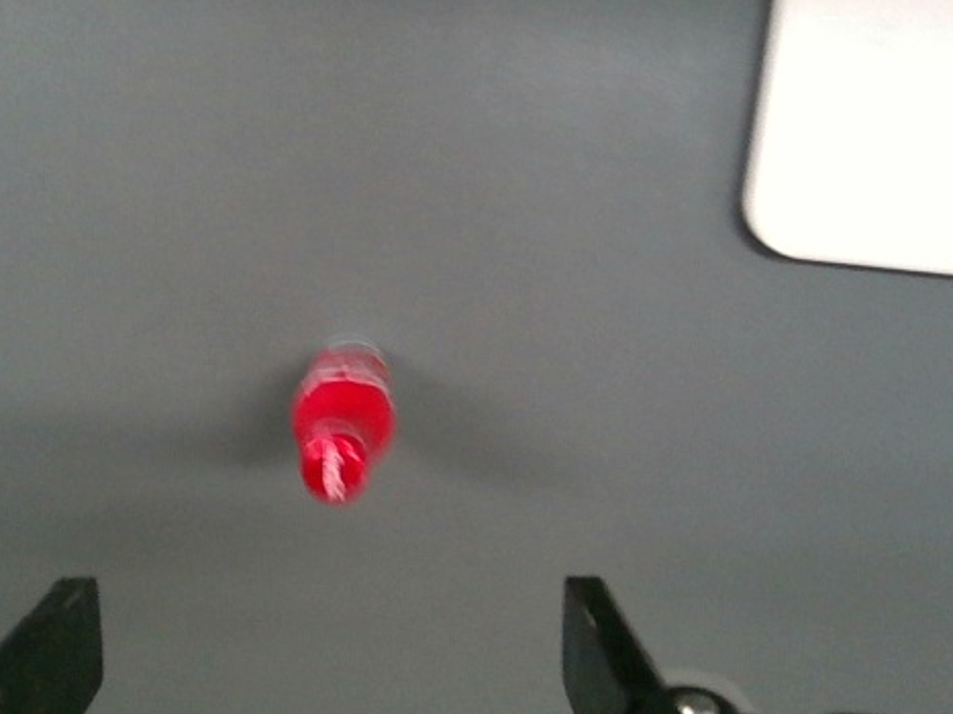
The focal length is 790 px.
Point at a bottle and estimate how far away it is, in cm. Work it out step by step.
Location: (343, 411)
Edge pixels: (292, 422), (394, 422)
Span in pixels = 394 - 292 = 102 px
Actual span ≈ 5.2 cm
Distance from the camera = focal length * actual span / span in pixels = 790 * 5.2 / 102 = 40.3 cm
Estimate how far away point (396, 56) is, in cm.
46.4
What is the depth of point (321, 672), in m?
0.52
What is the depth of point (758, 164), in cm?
47.5
